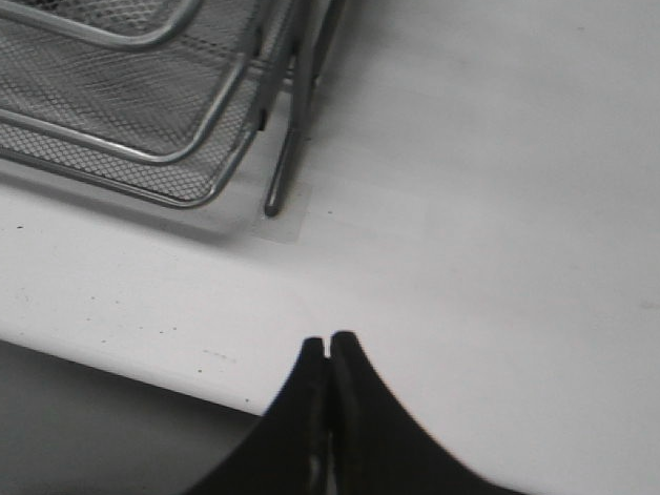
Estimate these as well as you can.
Compared with the point at <342, 407>, is the point at <526, 453> farther from the camera? Return a boolean.
true
Camera distance of the point at <614, 386>, in mm? Answer in a sentence.
It's 308 millimetres away.
What distance separates the point at <153, 374> from the camera, in mm? Tell me briefly.
Close to 296 millimetres.
The point at <526, 453> to the point at <520, 112>, how far, in mm? Tell me briefly.
Roughly 217 millimetres.
From the camera, how far is the point at <351, 152>, in mm? Answer in a sentence.
That's 339 millimetres.
Under 600 millimetres from the camera, the point at <520, 112>? Return a boolean.
true
